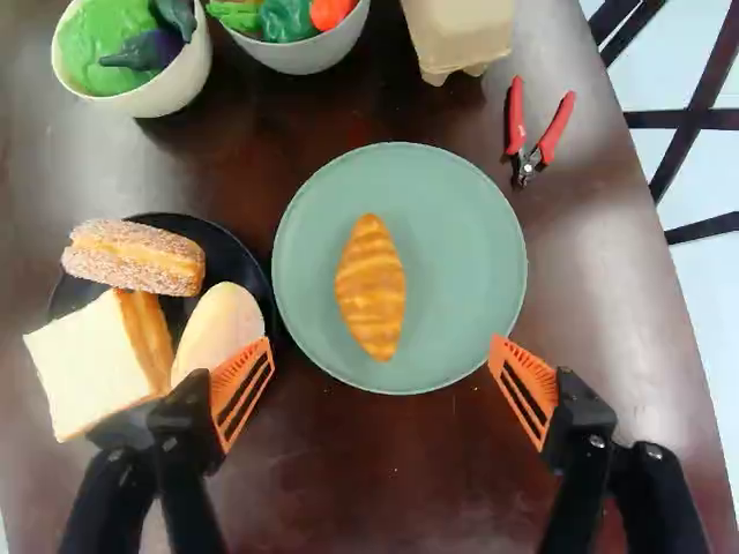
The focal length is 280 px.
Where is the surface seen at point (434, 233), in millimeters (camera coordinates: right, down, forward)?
(59, -58, 295)

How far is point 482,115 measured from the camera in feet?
1.02

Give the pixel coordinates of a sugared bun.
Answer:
(134, 256)

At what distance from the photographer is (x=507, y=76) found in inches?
12.39

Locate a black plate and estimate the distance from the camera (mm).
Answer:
(249, 268), 295 mm

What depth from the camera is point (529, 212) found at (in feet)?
0.98

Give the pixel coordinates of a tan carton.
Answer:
(463, 34)

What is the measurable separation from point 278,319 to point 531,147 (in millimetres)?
334

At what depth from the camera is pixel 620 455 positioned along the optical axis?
0.10m

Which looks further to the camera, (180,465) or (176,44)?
(176,44)

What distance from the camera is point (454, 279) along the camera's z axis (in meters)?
0.29

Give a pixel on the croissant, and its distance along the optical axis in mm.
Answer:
(372,287), 249 mm

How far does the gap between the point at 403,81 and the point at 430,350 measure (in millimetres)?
308

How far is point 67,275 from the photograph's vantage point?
294 mm

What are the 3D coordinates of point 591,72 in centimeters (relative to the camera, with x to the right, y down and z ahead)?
(24.7, -25.1, 31.2)

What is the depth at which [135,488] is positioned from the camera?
102 mm

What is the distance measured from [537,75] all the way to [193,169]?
41.2 cm

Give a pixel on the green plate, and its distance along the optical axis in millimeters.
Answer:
(468,238), 292 millimeters

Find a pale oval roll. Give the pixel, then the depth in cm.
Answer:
(216,327), 24.1 cm

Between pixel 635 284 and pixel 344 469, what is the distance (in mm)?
361

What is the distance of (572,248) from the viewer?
294 millimetres

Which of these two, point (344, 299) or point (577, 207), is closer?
point (344, 299)

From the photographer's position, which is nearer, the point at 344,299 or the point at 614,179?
the point at 344,299
